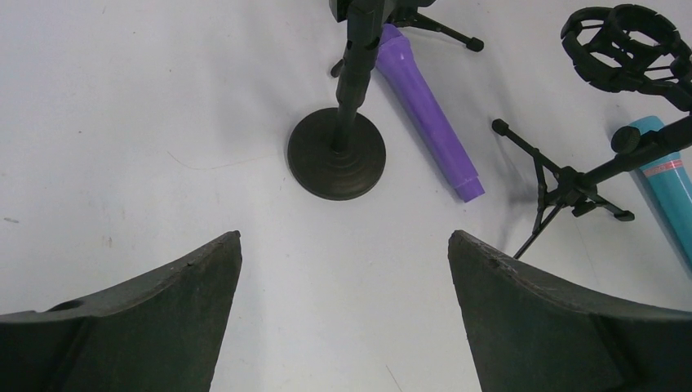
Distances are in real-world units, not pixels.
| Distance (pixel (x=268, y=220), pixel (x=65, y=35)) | 32.7 centimeters |
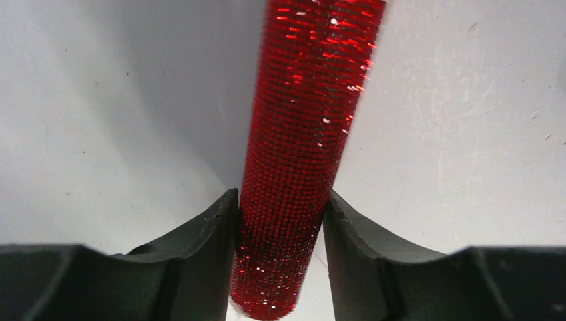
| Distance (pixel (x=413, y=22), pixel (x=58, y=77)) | 16.2 centimeters |
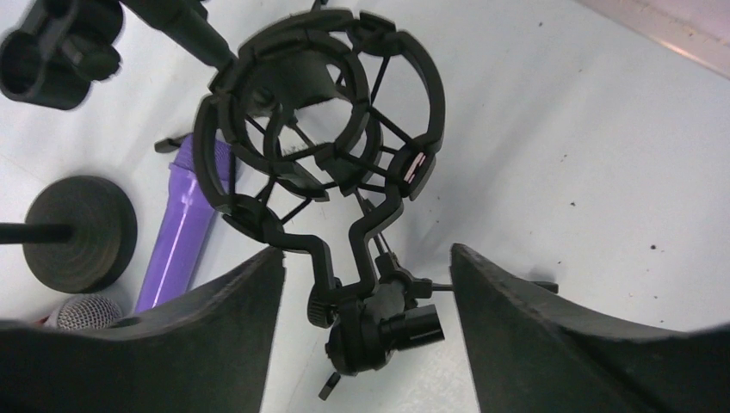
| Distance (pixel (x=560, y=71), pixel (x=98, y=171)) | 42.2 centimeters |
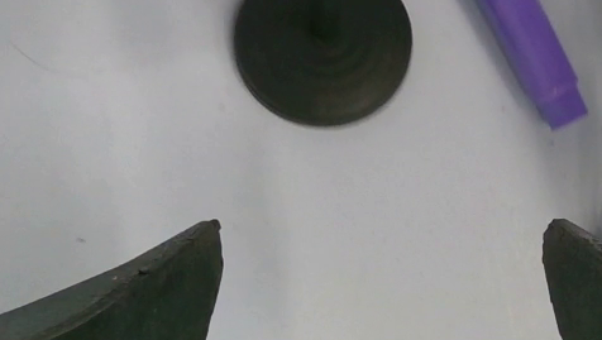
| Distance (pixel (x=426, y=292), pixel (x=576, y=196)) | 11.4 centimeters |
